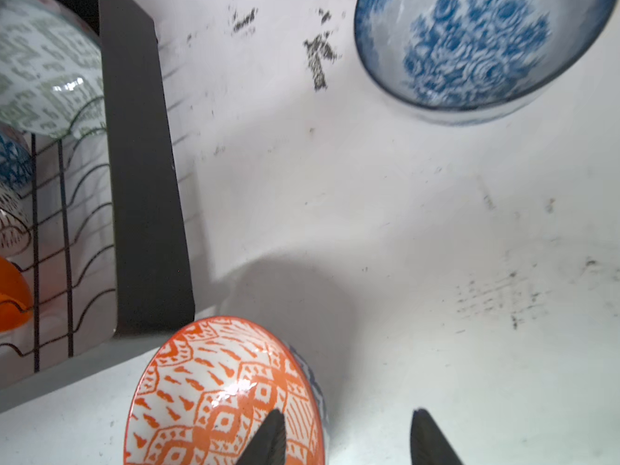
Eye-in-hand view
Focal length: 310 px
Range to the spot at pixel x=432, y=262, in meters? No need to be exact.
It's about 0.18 m away.
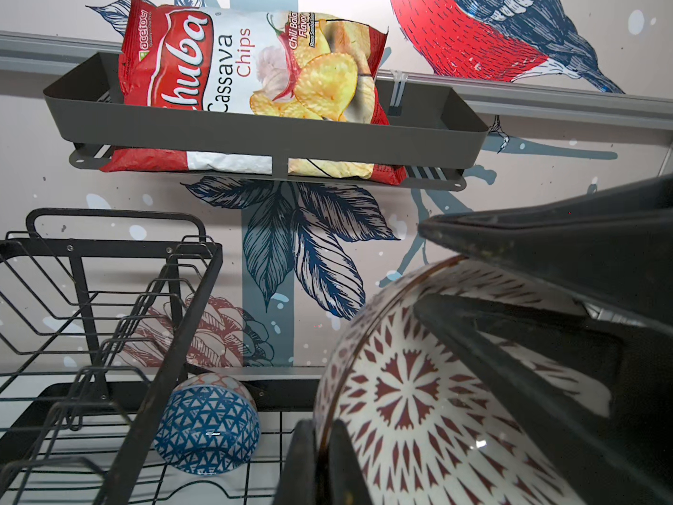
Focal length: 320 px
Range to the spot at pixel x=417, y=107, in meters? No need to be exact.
It's about 0.40 m away.
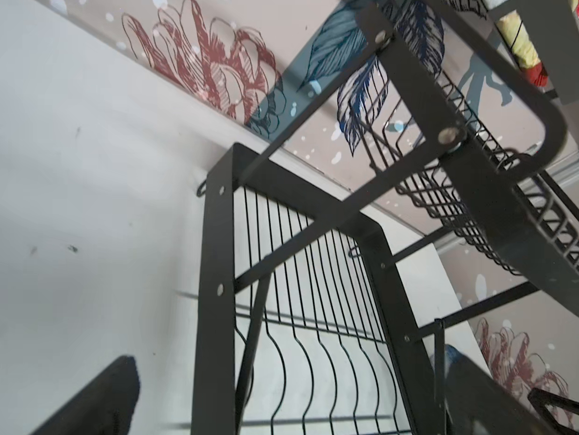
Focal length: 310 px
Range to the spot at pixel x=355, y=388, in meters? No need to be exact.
It's about 0.38 m away.
